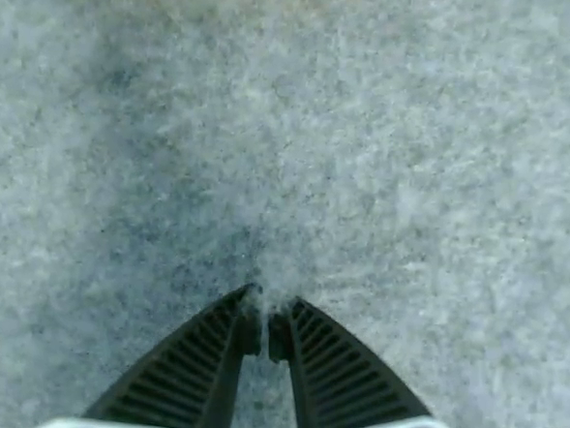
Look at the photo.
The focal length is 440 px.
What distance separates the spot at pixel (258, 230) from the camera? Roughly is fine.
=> Estimated at 0.14 m.
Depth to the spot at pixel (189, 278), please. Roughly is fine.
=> I'd estimate 0.15 m.
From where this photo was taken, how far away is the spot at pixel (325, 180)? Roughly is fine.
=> Depth: 0.14 m.
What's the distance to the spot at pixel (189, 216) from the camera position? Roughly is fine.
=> The camera is 0.15 m from the spot at pixel (189, 216).
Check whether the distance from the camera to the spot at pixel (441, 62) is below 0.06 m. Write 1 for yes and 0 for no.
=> 0
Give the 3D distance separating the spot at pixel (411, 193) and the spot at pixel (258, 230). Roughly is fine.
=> Approximately 0.05 m.
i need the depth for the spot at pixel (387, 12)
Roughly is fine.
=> Roughly 0.14 m from the viewpoint.
